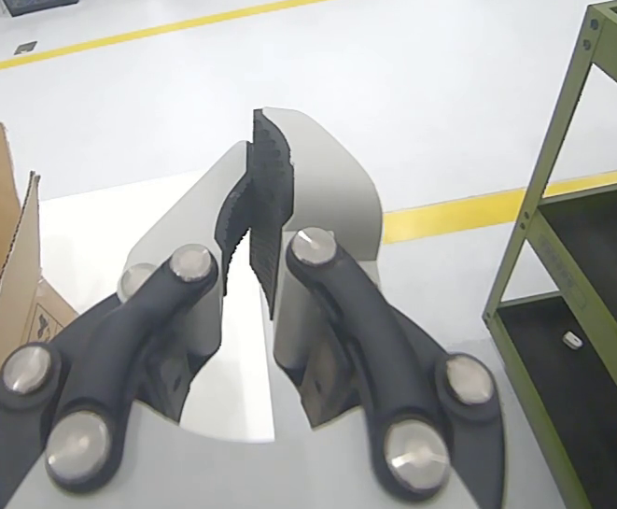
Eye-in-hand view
How much farther away does the point at column 125, row 22 sit than the point at column 517, row 184? 2.7 feet
How far off is the point at column 421, row 97 from whoever took this picture? 5.1 feet
What's nearer the camera in this picture, the point at column 291, row 300 or the point at column 407, row 159? the point at column 291, row 300
Can you tell if the point at column 324, row 187 is closer to the camera than the point at column 508, row 111? yep
